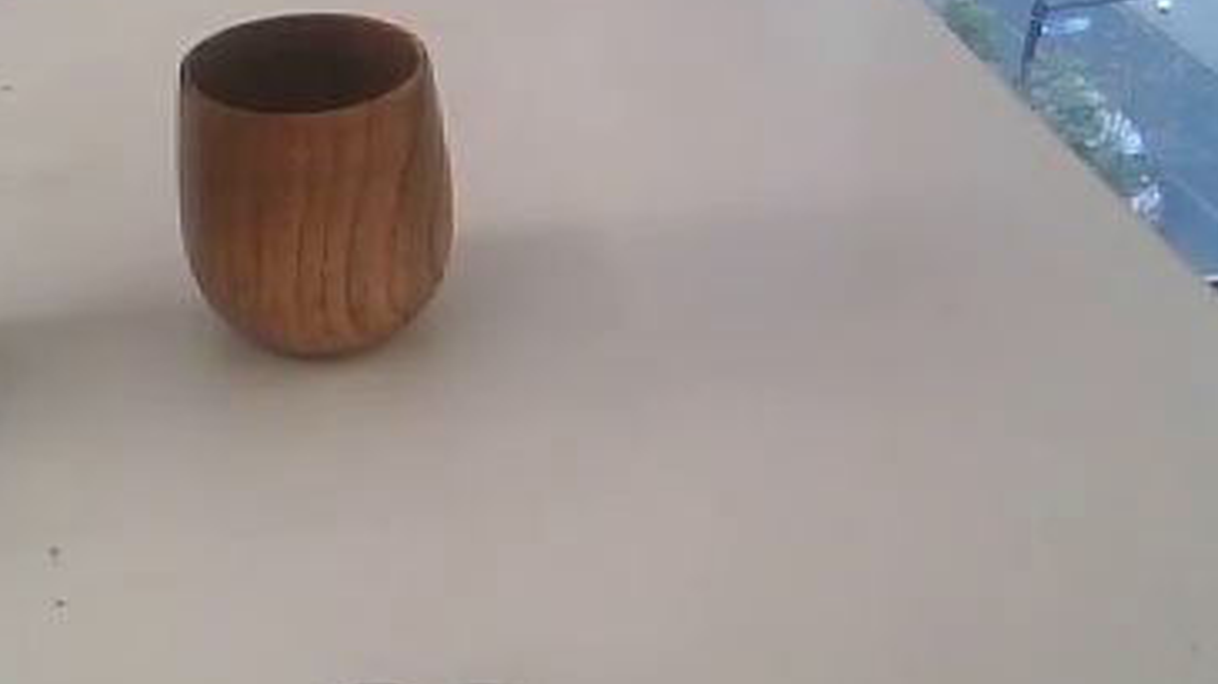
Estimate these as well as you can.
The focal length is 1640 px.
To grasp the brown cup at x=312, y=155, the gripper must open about 7.4 cm.
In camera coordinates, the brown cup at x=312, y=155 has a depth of 43.0 cm.
